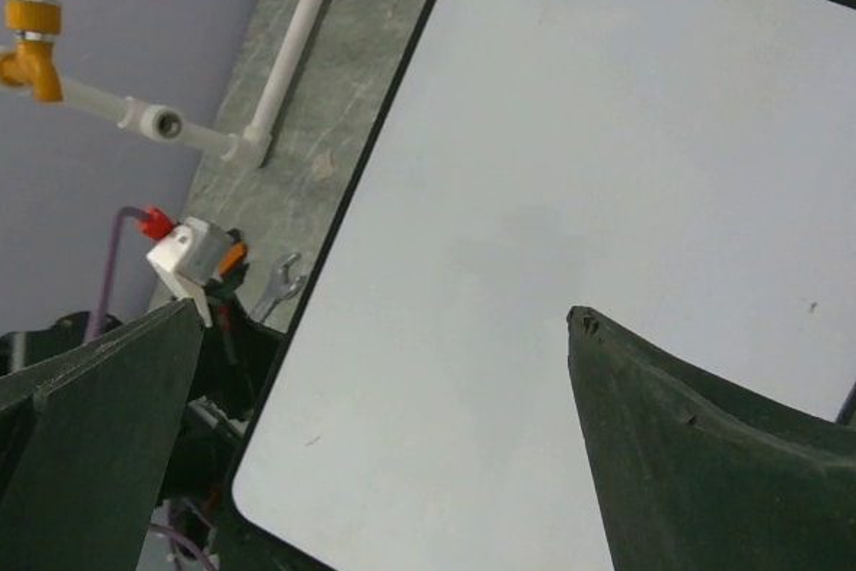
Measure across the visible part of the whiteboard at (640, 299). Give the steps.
Actual size ~ 29.3 cm
Endpoints: (355, 178), (852, 389)
Apparent size = sqrt((852 - 355)**2 + (389 - 178)**2) = 540 px
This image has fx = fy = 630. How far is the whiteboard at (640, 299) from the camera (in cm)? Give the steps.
Distance from the camera = focal length * actual size / apparent size = 630 * 29.3 / 540 = 34.2 cm
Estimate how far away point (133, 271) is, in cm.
87.9
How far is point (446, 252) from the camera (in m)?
0.364
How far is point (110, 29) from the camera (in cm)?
78.0
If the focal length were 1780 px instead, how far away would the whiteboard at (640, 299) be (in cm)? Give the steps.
Distance from the camera = focal length * actual size / apparent size = 1780 * 29.3 / 540 = 96.6 cm
